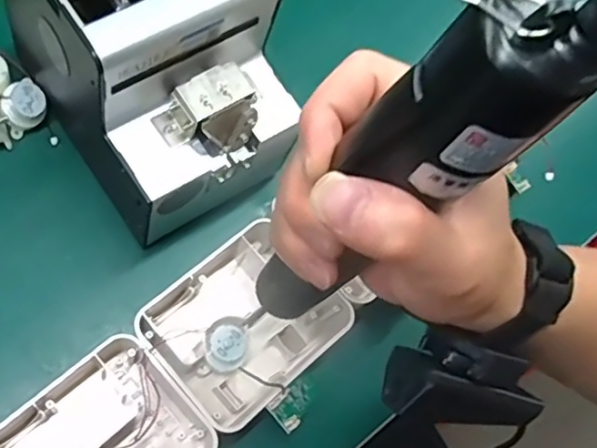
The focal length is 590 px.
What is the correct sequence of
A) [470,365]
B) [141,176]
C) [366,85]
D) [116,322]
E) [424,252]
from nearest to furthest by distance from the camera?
1. [424,252]
2. [366,85]
3. [470,365]
4. [141,176]
5. [116,322]

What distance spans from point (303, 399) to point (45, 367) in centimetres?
17.7

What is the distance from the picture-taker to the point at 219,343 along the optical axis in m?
0.376

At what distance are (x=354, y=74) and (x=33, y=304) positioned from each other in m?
0.289

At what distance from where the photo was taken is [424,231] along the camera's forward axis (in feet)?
0.636

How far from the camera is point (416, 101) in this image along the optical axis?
0.591ft

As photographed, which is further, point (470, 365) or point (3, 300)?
point (3, 300)

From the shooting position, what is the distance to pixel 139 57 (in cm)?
33.1

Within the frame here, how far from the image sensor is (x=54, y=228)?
0.420m

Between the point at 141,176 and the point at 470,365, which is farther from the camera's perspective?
the point at 141,176

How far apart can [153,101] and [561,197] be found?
1.581 ft

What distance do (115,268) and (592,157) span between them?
498mm

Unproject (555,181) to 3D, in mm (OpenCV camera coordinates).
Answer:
(262, -39, 687)

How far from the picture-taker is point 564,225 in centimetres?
70.1

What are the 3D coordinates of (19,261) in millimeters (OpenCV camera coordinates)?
(-201, 26, 403)

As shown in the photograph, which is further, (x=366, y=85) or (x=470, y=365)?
(x=470, y=365)

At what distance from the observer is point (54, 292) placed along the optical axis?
402 mm

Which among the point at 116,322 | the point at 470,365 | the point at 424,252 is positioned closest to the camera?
the point at 424,252

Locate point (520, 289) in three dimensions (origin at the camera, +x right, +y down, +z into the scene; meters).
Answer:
(0.091, 0.029, 0.266)

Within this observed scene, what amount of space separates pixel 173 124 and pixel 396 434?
0.999 feet

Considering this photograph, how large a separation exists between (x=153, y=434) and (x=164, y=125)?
20.3 centimetres

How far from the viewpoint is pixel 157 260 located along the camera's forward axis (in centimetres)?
42.8

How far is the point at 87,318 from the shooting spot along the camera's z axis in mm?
401
